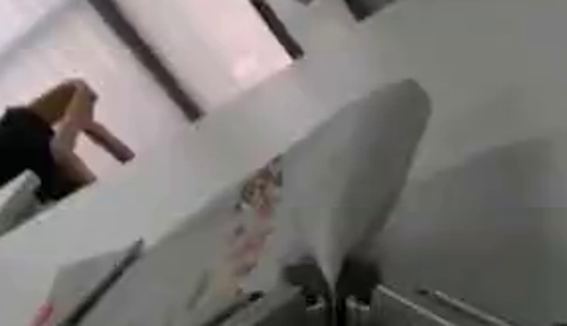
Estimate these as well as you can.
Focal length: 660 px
Question: Tell me how far into the scene the surface at (550, 295) sits, measured from the camera.
Answer: 22.0 cm

Question: How do the surface at (382, 247) and the surface at (210, 97) compare, which is closer to the camera?
Answer: the surface at (382, 247)

Question: Between the surface at (273, 149) and the surface at (443, 218), what's closest to the camera?
Answer: the surface at (443, 218)

Question: I'd like to know the distance between the surface at (273, 149) and the surface at (443, 218).
Answer: 19.8 cm

